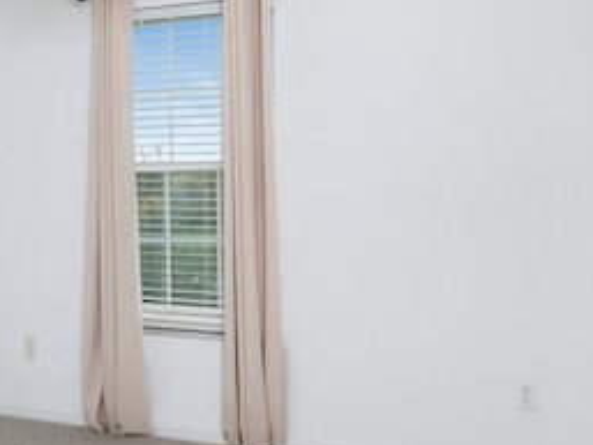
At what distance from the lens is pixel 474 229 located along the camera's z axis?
10.4 feet

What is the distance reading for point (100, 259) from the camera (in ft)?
11.7

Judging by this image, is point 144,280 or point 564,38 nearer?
point 564,38

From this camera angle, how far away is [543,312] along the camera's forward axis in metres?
3.11

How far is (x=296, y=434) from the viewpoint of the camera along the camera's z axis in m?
3.41

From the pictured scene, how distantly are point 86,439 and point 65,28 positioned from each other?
2.10m

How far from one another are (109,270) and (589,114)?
88.3 inches

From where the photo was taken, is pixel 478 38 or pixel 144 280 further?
pixel 144 280

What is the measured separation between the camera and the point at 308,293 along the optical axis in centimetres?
338

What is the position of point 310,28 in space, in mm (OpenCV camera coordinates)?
(54, -884, 3319)

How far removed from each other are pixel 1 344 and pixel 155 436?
1.04m

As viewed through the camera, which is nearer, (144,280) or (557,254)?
(557,254)

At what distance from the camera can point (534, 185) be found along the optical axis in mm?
3098

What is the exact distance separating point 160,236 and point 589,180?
1965 mm

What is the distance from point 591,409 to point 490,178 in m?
0.99

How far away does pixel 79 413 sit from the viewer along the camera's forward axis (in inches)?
148

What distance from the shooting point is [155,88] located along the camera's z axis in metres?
3.61

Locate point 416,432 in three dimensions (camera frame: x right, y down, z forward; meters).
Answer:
(0.50, 0.90, 3.28)

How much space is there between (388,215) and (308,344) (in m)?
0.70

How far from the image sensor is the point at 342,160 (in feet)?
10.8

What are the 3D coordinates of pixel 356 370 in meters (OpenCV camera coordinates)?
(0.25, 0.65, 3.34)
